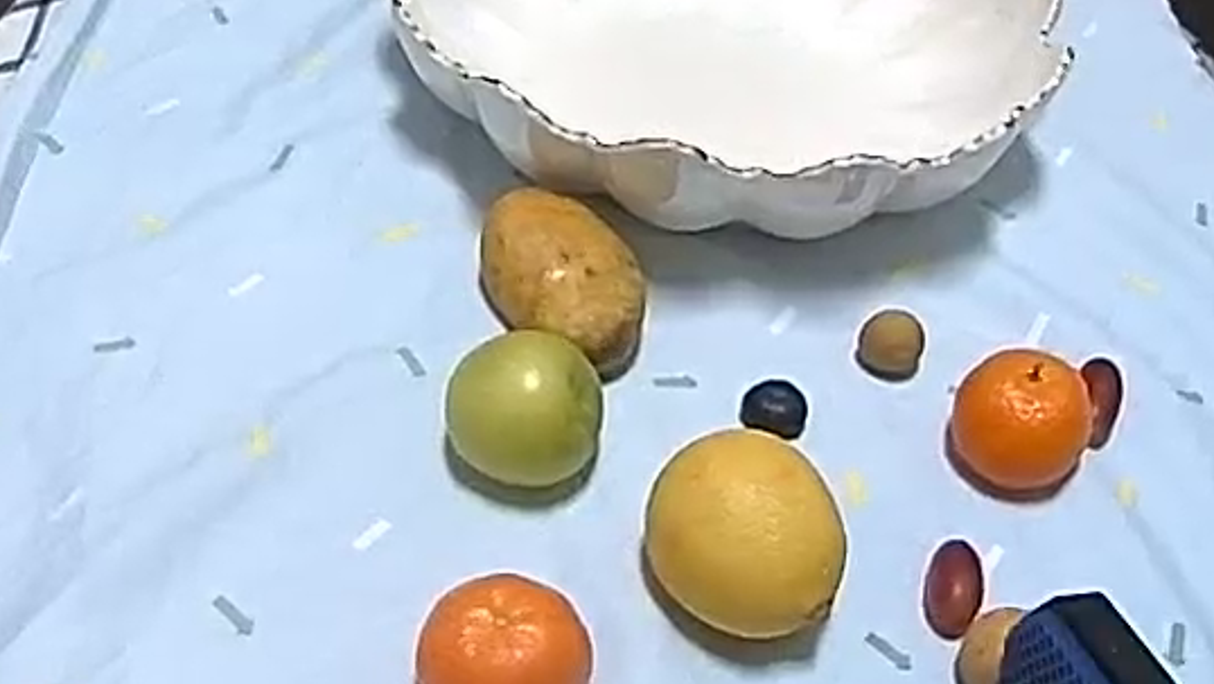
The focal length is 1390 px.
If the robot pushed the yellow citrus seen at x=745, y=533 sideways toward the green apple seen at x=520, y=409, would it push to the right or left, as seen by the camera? left
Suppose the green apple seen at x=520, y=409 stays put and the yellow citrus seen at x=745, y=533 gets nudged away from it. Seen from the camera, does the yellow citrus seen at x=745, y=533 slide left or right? right
